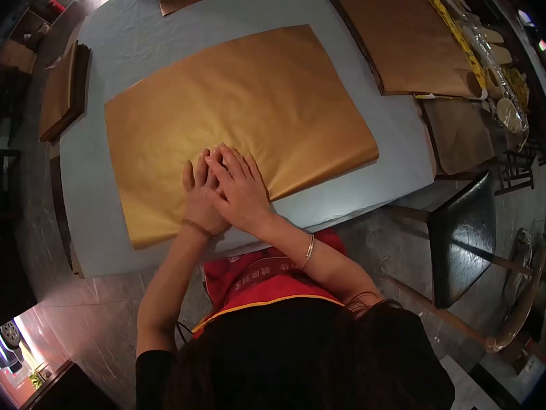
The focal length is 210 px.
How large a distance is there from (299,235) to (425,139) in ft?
1.228

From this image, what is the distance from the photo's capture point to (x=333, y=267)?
295 mm

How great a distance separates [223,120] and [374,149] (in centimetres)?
27.6

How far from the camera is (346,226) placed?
926mm

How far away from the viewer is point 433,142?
1.226 ft

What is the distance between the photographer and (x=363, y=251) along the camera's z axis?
0.924 metres

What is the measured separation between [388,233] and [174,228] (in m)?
0.914

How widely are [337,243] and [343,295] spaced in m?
0.189

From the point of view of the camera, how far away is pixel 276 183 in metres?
0.360

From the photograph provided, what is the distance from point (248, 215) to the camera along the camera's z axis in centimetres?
31.0

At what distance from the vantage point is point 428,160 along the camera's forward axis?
1.246ft

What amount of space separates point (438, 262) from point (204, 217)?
0.675 meters

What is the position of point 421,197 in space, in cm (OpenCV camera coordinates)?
(78.4, -4.1, 90.6)

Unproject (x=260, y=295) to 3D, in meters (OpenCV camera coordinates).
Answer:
(-0.016, 0.118, 0.257)

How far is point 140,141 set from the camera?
0.343 metres

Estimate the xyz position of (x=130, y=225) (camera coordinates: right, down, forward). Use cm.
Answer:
(-27.3, 3.8, 33.4)

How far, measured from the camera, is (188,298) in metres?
0.907
